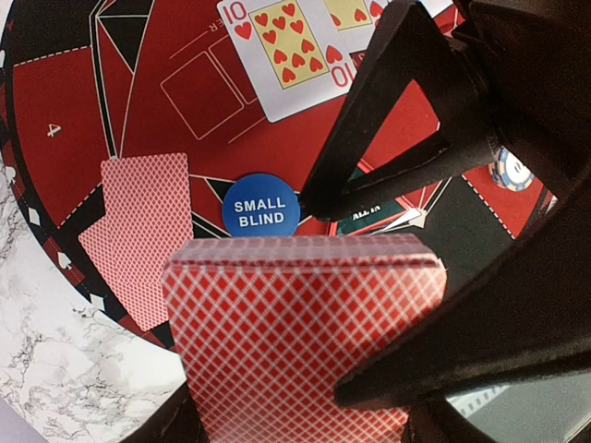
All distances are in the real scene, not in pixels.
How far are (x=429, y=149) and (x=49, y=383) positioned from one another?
38.4 cm

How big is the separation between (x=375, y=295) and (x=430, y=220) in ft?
0.539

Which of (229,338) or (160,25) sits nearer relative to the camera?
(229,338)

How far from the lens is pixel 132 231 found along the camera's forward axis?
0.625 ft

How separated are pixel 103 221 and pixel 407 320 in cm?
20.3

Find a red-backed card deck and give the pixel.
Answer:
(295, 323)

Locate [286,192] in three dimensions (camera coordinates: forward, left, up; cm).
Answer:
(19.0, 0.9, 2.2)

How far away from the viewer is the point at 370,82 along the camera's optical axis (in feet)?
0.272

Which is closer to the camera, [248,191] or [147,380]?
[248,191]

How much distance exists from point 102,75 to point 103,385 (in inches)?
10.38

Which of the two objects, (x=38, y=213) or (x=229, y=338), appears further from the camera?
(x=38, y=213)

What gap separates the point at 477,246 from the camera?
0.218 meters

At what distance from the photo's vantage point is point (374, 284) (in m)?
0.063

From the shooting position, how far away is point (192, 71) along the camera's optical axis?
16.8 cm

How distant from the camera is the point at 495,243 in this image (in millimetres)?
219

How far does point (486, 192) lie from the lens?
0.206m

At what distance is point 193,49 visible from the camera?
0.537 feet

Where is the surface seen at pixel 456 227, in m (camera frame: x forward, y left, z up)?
(0.212, -0.115, 0.000)
